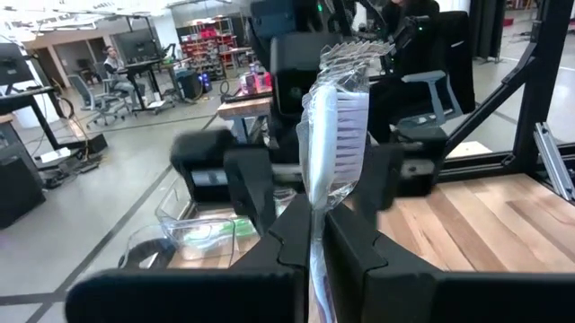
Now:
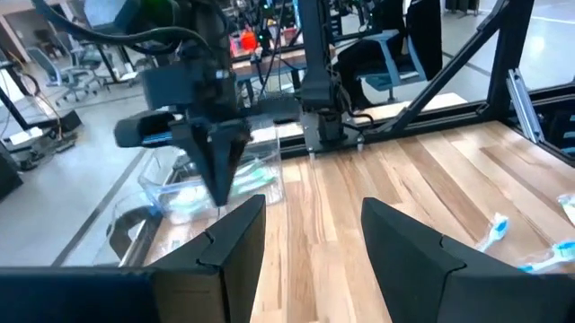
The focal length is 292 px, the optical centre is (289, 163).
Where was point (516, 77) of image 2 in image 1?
[543, 131]
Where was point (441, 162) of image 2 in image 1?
[464, 214]
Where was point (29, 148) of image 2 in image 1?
[56, 167]
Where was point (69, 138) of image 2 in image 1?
[94, 160]
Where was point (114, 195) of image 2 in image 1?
[129, 218]
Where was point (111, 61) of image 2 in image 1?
[142, 90]
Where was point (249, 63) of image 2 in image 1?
[271, 99]
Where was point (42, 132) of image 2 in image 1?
[70, 152]
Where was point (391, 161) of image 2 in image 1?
[411, 209]
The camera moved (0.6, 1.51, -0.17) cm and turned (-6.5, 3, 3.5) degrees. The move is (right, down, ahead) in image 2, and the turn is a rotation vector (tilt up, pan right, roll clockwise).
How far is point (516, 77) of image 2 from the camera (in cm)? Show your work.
Match in image 1: (543, 131)
Lens distortion: small
With the camera's turn undone = (543, 131) rotated by (6.5, -3, -3.5) degrees = (519, 84)
Shift in y = 84 - 77 = 7 px, too small to triangulate
Depth by eye ≈ 56.8 cm
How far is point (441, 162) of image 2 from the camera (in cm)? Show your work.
Match in image 1: (464, 214)
Lens distortion: small
With the camera's turn undone = (464, 214) rotated by (6.5, -3, -3.5) degrees = (444, 170)
Shift in y = 170 - 162 = 8 px, too small to triangulate
Depth by eye ≈ 54.7 cm
